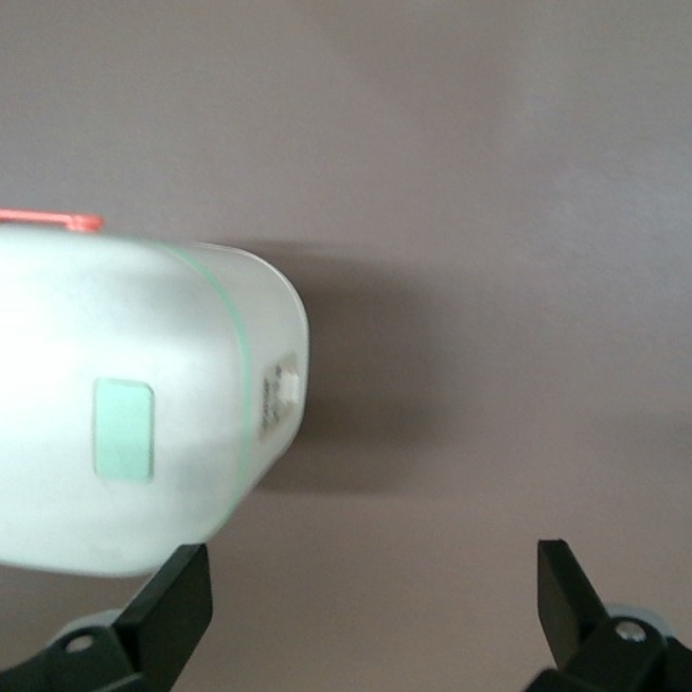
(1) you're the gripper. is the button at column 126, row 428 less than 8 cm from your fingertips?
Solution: no
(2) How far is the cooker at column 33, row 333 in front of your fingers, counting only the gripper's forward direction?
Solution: approximately 8.2 cm
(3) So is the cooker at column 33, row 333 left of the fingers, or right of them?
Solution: left
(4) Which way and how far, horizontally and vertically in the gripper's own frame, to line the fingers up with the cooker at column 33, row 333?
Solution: 15.1 cm to the left / 4.9 cm up
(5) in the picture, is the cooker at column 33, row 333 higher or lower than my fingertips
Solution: higher
